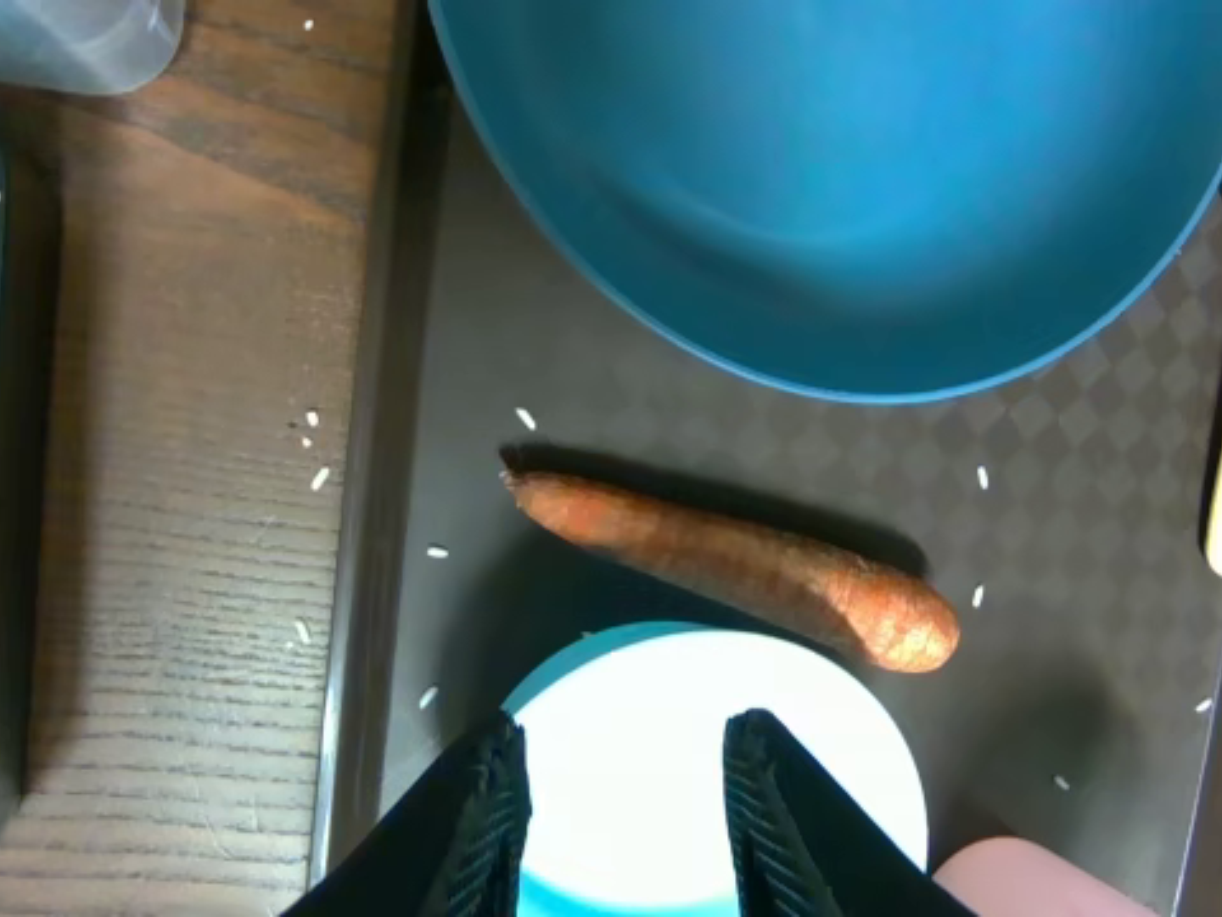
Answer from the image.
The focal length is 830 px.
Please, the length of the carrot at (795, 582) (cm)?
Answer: 12.6 cm.
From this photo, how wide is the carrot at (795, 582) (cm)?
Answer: 2.2 cm.
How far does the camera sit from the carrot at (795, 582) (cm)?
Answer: 21.8 cm.
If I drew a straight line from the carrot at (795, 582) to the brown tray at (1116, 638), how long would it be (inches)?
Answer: 4.9 in.
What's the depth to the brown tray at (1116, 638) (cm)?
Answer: 26.5 cm.
